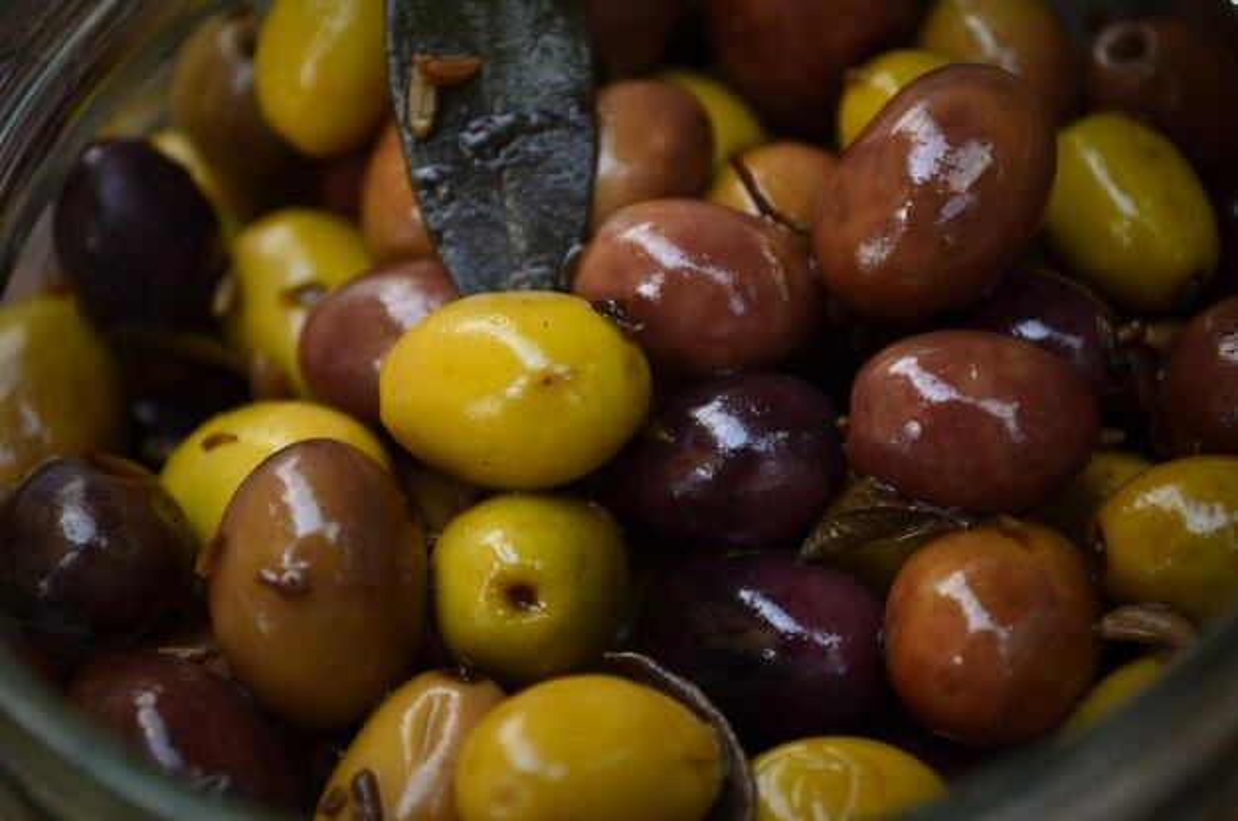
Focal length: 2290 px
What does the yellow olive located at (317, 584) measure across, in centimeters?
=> My estimate is 1.7 centimeters.
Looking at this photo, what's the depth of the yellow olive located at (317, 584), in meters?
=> 0.171 meters from the camera.
